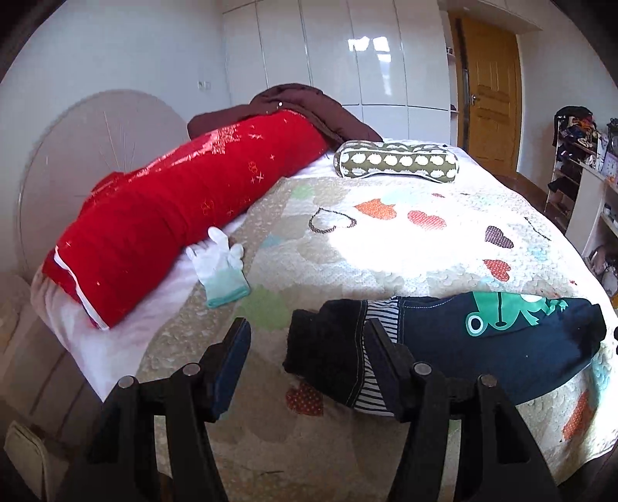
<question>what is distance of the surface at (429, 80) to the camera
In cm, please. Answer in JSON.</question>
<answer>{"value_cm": 143.8}</answer>
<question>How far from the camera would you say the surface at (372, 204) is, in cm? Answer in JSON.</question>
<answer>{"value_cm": 55.5}</answer>
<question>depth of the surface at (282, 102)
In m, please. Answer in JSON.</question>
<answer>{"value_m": 0.785}</answer>
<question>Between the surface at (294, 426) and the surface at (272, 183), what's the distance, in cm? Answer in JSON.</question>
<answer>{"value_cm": 61.9}</answer>
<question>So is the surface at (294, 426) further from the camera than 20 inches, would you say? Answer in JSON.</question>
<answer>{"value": false}</answer>
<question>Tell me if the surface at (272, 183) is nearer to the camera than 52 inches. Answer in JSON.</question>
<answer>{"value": true}</answer>
